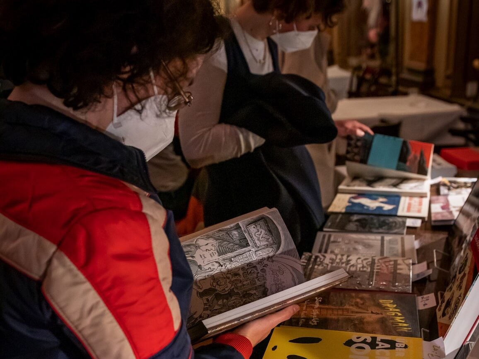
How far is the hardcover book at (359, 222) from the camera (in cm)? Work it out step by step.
Endpoints: (325, 221), (406, 226)
Actual size ≈ 25.8 cm
Apparent size = √((406 − 325)² + (226 − 221)²) = 81 px
Focal length ≈ 490 px
Depth = focal length × actual size / apparent size = 490 × 25.8 / 81 = 156.1 cm
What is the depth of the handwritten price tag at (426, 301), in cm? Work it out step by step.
Endpoints: (416, 304), (436, 299)
Actual size ≈ 4.5 cm
Apparent size = √((436 − 416)² + (304 − 299)²) = 21 px
Depth = focal length × actual size / apparent size = 490 × 4.5 / 21 = 105.0 cm
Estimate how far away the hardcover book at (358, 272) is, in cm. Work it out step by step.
Endpoints: (302, 268), (411, 275)
Actual size ≈ 27.3 cm
Apparent size = √((411 − 302)² + (275 − 268)²) = 109 px
Depth = focal length × actual size / apparent size = 490 × 27.3 / 109 = 122.7 cm
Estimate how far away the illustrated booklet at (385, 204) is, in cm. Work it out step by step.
Endpoints: (332, 203), (429, 207)
Actual size ≈ 34.1 cm
Apparent size = √((429 − 332)² + (207 − 203)²) = 97 px
Depth = focal length × actual size / apparent size = 490 × 34.1 / 97 = 172.3 cm
